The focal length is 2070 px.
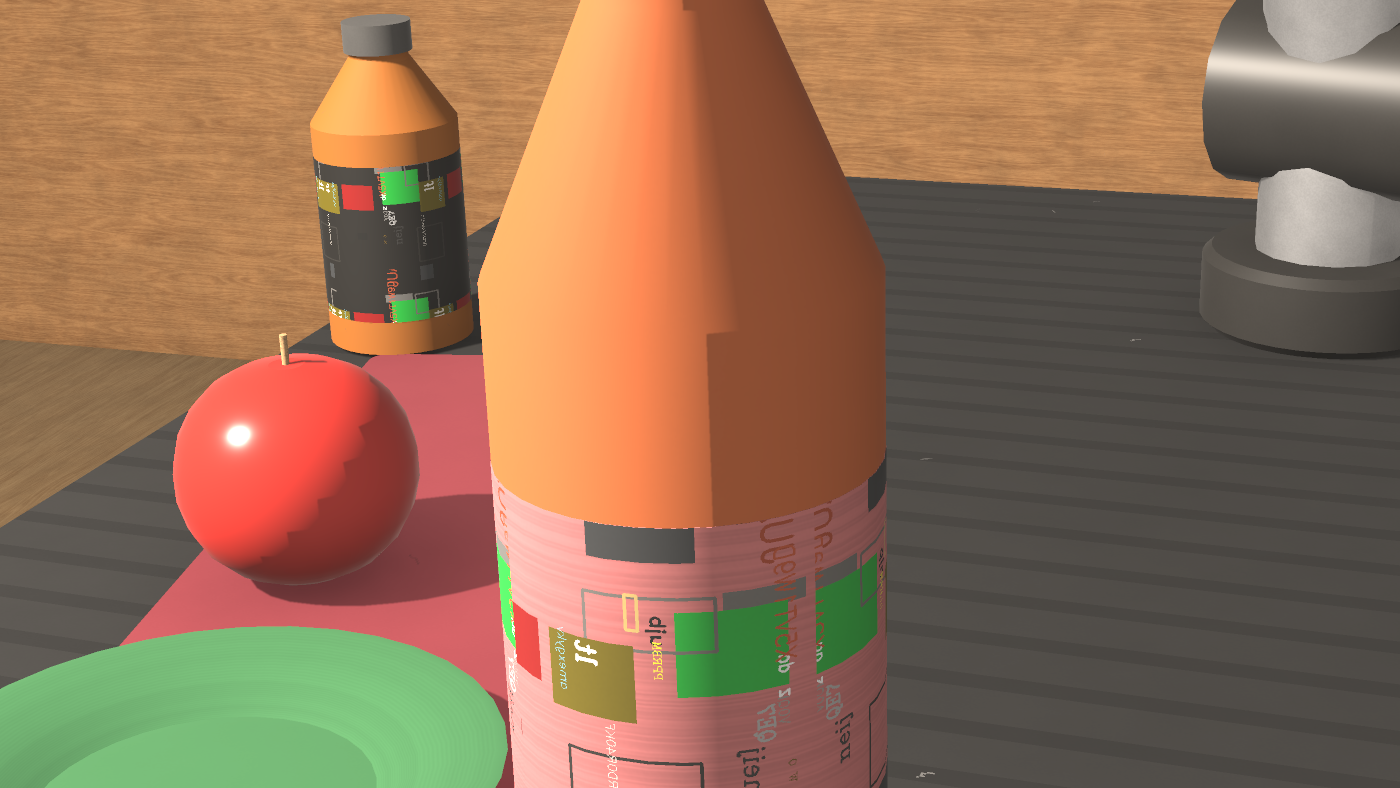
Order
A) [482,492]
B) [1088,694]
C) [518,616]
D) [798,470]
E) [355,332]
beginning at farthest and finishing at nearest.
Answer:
[355,332]
[482,492]
[1088,694]
[518,616]
[798,470]

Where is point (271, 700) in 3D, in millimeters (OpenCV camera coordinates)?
(-126, 90, 609)

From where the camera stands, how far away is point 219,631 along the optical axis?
2.078 ft

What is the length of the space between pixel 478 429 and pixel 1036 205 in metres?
0.417

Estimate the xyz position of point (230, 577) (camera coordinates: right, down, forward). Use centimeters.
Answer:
(-16.0, 6.3, 70.6)

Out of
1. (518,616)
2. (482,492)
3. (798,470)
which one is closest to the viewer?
(798,470)

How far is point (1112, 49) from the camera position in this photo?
310.2 centimetres

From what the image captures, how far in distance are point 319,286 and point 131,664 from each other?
3116mm

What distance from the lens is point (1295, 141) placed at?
86.7 centimetres

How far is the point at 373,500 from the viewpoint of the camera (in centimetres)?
67.0

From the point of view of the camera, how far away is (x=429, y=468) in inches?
31.18

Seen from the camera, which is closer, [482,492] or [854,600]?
[854,600]

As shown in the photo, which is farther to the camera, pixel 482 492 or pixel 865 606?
pixel 482 492

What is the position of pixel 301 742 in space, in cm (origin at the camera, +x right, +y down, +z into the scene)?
(-11.4, 9.9, 59.0)

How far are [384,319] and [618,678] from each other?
557 mm

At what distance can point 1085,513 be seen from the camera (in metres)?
0.737

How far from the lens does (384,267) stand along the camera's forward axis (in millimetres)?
905

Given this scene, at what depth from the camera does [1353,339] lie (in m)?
0.871

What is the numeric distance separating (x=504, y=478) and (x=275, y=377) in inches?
12.17

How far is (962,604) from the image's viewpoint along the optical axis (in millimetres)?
672

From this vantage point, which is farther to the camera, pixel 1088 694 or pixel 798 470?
pixel 1088 694
